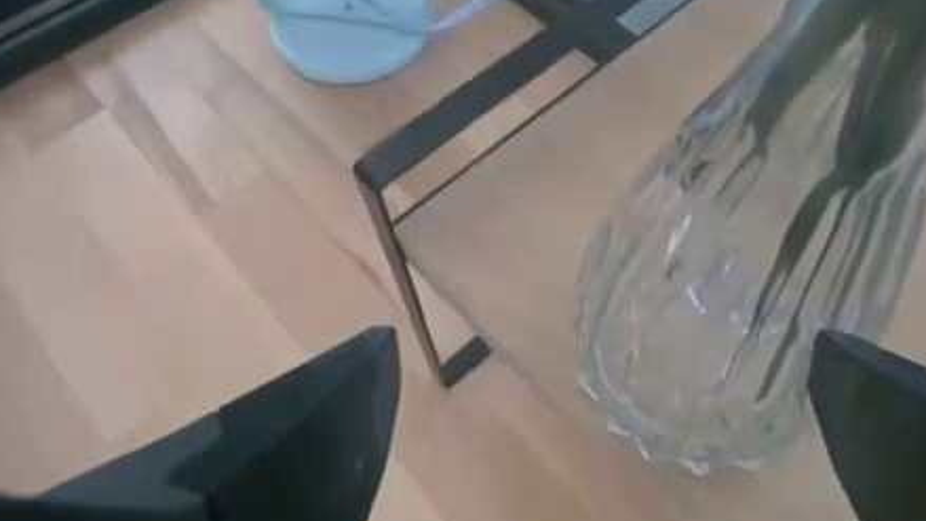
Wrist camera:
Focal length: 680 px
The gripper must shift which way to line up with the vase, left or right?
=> right
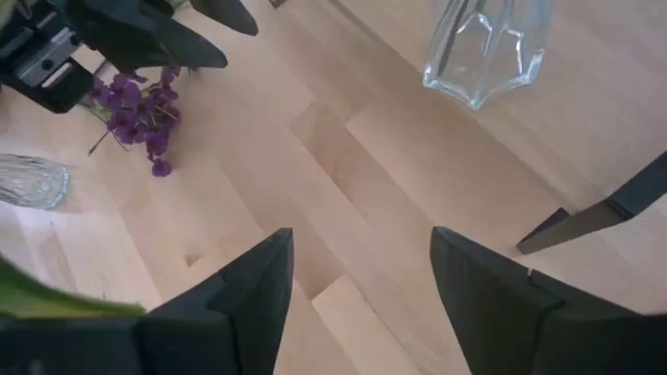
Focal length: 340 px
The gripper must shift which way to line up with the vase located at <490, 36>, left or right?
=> right
